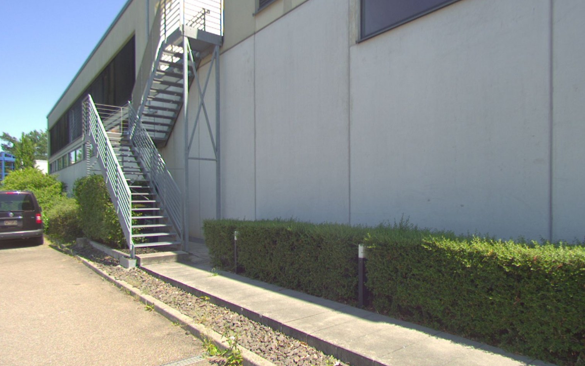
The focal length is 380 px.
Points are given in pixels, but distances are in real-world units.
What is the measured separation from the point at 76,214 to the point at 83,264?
469 centimetres

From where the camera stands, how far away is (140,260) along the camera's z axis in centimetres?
755

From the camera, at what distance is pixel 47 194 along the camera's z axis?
18725mm

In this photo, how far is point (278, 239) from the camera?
5.66 metres

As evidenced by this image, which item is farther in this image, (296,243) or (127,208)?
(127,208)

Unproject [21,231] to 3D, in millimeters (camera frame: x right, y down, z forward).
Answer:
(-8710, 1531, 12546)

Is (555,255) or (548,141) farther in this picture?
(548,141)

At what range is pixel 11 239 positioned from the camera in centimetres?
1230

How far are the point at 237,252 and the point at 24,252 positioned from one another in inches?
371

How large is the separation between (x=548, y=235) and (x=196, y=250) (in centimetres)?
771

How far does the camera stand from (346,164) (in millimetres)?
6241

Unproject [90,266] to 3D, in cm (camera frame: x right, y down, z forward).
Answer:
(-467, 188, 893)

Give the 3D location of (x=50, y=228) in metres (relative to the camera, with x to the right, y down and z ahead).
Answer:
(-9.77, 1.79, 15.72)

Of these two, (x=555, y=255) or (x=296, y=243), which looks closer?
(x=555, y=255)

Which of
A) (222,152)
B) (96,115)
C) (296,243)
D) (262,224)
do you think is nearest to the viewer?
(296,243)

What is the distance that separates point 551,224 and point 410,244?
1.50 metres

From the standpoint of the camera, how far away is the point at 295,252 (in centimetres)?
535

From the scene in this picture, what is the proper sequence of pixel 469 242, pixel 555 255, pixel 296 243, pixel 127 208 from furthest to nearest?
pixel 127 208
pixel 296 243
pixel 469 242
pixel 555 255

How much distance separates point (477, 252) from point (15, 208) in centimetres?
1390

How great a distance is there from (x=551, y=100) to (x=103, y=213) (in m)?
9.43

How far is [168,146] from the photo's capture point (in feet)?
41.2

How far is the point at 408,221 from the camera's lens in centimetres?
527

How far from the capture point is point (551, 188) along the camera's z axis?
3.92m
